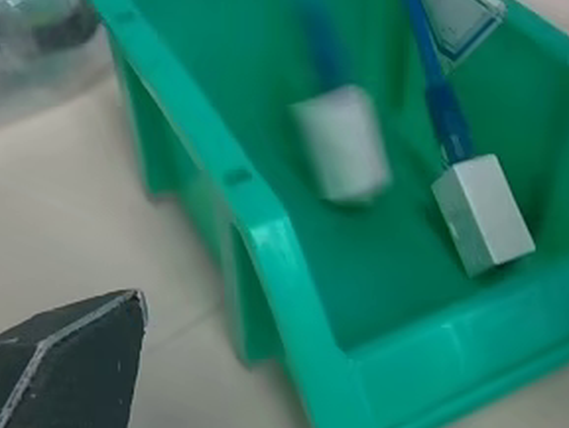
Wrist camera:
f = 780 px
- distance camera to the white coupler near (485, 212): 24 cm
- the white coupler near (485, 212) len: 3 cm
- the white coupler near (485, 212) est. width: 2 cm
